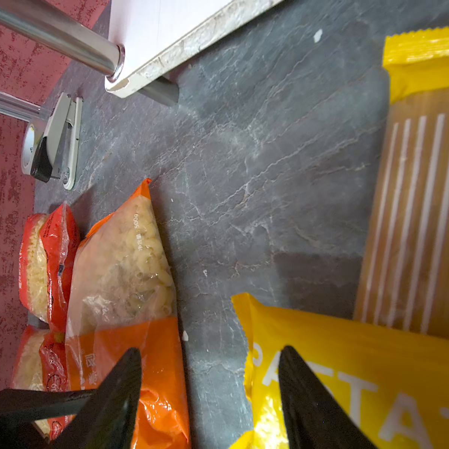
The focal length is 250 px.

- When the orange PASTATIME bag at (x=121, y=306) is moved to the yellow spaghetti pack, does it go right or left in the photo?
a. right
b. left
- a
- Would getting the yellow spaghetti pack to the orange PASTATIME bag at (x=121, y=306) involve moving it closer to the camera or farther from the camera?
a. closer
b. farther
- b
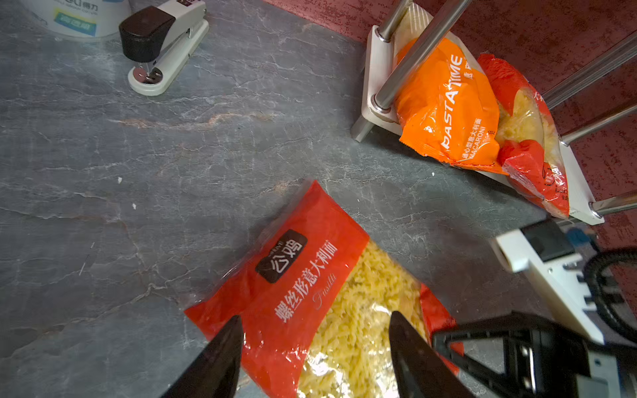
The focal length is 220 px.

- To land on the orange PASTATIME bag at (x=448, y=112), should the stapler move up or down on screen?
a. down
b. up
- a
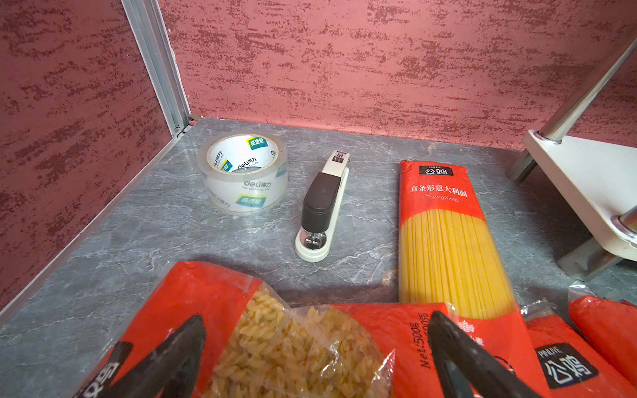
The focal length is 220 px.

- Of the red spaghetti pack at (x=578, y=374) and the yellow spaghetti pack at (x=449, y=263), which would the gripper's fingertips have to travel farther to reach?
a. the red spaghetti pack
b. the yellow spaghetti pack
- a
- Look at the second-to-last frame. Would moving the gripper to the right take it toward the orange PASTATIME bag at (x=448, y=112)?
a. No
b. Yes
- b
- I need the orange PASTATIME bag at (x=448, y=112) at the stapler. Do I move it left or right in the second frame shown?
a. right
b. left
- b
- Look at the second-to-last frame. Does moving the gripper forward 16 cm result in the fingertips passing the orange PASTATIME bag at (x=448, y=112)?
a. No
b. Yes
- a
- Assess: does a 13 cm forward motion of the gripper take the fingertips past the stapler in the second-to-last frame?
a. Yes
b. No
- b
